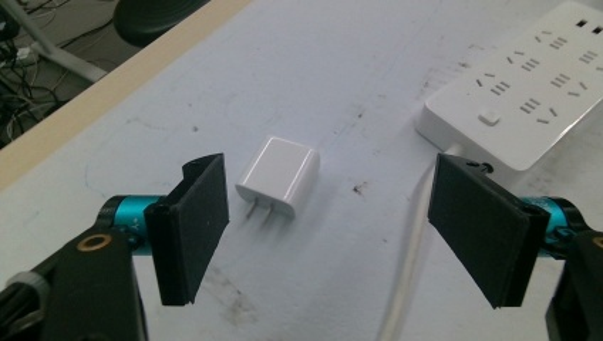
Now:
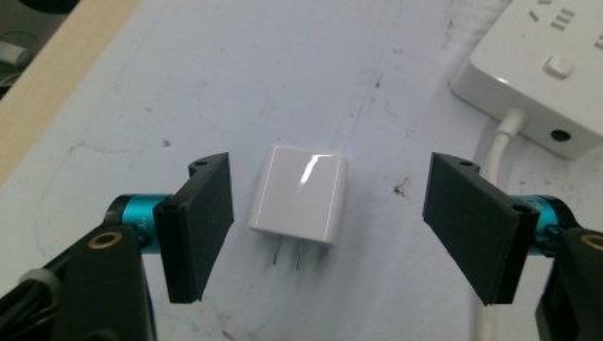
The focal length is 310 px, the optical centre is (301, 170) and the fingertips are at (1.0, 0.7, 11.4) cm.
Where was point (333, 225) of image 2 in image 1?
[295, 193]
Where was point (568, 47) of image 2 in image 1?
[500, 106]
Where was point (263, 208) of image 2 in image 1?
[252, 173]
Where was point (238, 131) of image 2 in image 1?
[248, 129]
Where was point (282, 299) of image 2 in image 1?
[247, 248]
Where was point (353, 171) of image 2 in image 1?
[325, 169]
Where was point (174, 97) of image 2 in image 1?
[210, 100]
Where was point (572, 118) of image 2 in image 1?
[493, 154]
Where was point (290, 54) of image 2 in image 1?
[301, 86]
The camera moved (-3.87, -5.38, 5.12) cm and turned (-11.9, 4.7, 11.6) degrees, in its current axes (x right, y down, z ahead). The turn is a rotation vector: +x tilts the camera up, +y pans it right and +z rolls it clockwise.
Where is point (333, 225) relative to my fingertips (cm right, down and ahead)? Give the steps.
Match in image 1: (295, 193)
Lens distortion: small
Without the rotation = (295, 193) rotated by (11.9, -4.7, -11.6) degrees = (268, 132)
Parallax in y = 132 − 225 = -93 px
Pixels from centre = 132 − 170 = -38 px
Depth = (focal length × move down − pixels from centre × move ahead) / parallax = (310 × (-5.38) − (-38) × 5.12) / (-93) = (-1667.8 − (-194.56)) / (-93) = -1473.24 / (-93) = 15.8 cm
Right of the camera = (x − centre x) × depth / focal length = (333 − 301) × 15.8 / 310 = 1.6 cm
Down from the camera = (y − centre y) × depth / focal length = (225 − 170) × 15.8 / 310 = 2.8 cm
Offset = (right, down, depth) − fingertips = (1.6, 2.8, 15.8) − (1.0, 0.7, 11.4) = (0.6, 2.1, 4.4) cm
If I closed now, would that point be between the fingertips? no
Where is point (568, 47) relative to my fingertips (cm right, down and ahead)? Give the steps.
Match in image 1: (500, 106)
Lens distortion: small
Without the rotation = (500, 106) rotated by (11.9, -4.7, -11.6) degrees = (456, 1)
Parallax in x = 456 − 568 = -112 px
Pixels from centre = 456 − 301 = 155 px
Depth = (focal length × move right − pixels from centre × move ahead) / parallax = (310 × (-3.87) − 155 × 5.12) / (-112) = (-1199.7 − 793.6) / (-112) = -1993.3 / (-112) = 17.8 cm
Right of the camera ≈ 15.5 cm
Down from the camera ≈ -7.1 cm
Offset = (right, down, depth) − fingertips = (15.5, -7.1, 17.8) − (1.0, 0.7, 11.4) = (14.5, -7.8, 6.4) cm
If I closed now, would that point be between the fingertips? no
